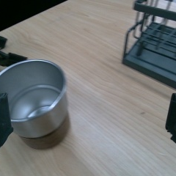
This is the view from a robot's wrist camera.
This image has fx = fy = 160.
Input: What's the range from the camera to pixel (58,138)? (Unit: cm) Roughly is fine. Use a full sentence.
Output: Pixel (58,138) appears at a camera distance of 20 cm.
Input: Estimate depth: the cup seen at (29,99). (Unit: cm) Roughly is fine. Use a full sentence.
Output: Looking through the camera, the cup seen at (29,99) is about 20 cm away.
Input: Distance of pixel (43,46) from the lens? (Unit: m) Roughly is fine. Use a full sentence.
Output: Pixel (43,46) has a depth from the camera of 0.33 m.
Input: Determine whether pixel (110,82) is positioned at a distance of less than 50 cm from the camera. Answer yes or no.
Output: Yes
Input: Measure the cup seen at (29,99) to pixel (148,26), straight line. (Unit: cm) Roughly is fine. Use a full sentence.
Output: In the real scene, the cup seen at (29,99) and pixel (148,26) are separated by 24 cm, point to point.
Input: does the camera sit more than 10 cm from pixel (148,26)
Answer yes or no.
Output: Yes
